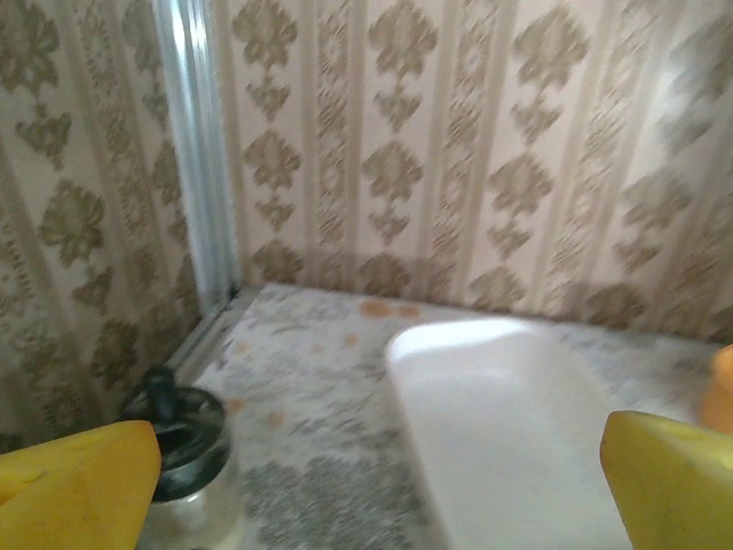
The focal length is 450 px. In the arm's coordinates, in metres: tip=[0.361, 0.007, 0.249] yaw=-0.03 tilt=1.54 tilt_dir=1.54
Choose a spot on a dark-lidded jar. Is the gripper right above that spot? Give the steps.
Dark-lidded jar: pixel (183, 430)
Where the gripper would land: below the image
Gap right in the image ≈ -0.096 m
Gap up in the image ≈ 0.106 m
Image right, in the arm's axes = (cos(yaw), sin(yaw)) = (cos(-0.03), sin(-0.03)) = (1.000, -0.030)
Image up, in the arm's axes = (-sin(yaw), cos(yaw)) = (0.030, 1.000)
Move = gap right · image right + gap up · image up = -0.096 · (1.000, -0.030) + 0.106 · (0.030, 1.000) = (-0.093, 0.109) m
Target = tip + move = (0.361, 0.007) + (-0.093, 0.109) = (0.268, 0.116) m
Length of the move = √((-0.093)² + 0.109²) = 0.143 m
Lined up (within 0.02 m)? 0.143 ≥ 0.02, so no
